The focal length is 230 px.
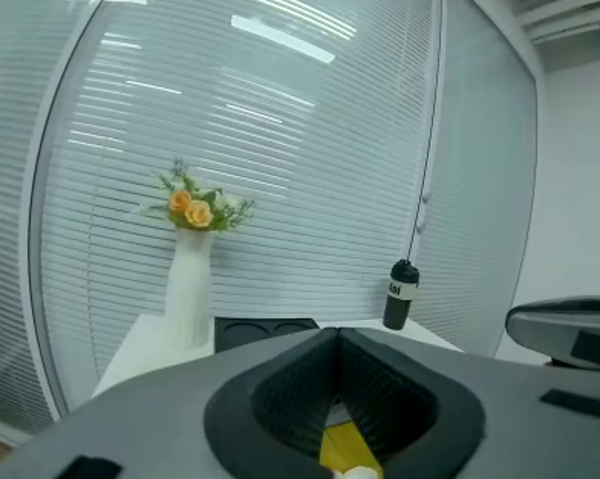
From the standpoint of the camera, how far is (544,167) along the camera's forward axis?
37.72 inches

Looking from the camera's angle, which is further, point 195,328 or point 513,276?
point 513,276

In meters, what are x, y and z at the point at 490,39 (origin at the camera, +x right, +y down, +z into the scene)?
(1.022, -1.104, 0.726)

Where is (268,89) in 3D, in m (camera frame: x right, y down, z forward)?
(-0.089, -0.373, 0.512)

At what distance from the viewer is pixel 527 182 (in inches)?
38.09

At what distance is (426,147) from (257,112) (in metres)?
0.568

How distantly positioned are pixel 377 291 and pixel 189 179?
0.624m

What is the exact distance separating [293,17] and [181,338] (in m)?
0.829

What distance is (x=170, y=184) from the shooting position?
1.253 feet

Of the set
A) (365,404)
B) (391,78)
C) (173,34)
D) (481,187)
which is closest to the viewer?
(365,404)

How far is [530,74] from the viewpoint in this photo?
0.898 m

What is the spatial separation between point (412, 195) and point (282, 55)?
0.585m

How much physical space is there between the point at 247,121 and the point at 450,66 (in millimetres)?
862

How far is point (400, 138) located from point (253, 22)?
55.6cm

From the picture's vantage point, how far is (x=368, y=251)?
0.689 metres

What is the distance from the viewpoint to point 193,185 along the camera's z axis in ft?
1.382

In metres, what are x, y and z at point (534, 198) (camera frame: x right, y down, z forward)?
(1.490, -0.231, 1.013)

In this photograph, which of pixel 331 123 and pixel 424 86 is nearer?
pixel 331 123

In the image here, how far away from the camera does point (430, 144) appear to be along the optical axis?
2.207 ft

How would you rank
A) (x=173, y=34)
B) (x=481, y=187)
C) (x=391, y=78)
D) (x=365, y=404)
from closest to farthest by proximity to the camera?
(x=365, y=404) < (x=173, y=34) < (x=391, y=78) < (x=481, y=187)

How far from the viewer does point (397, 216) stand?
0.700m

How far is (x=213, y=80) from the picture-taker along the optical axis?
0.469 m

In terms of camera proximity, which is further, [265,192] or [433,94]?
[433,94]
